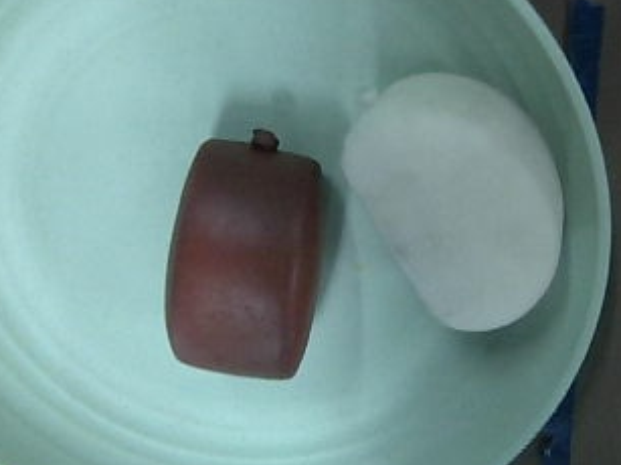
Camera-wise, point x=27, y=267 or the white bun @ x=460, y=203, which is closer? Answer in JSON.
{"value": "white bun @ x=460, y=203"}
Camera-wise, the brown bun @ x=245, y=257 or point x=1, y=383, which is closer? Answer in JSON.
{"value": "brown bun @ x=245, y=257"}
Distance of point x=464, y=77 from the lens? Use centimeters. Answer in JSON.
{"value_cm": 23.5}
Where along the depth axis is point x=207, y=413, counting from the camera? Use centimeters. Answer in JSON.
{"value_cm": 28.7}
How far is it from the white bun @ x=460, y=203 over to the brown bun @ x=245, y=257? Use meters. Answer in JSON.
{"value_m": 0.053}
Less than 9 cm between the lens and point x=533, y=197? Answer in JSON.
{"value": false}
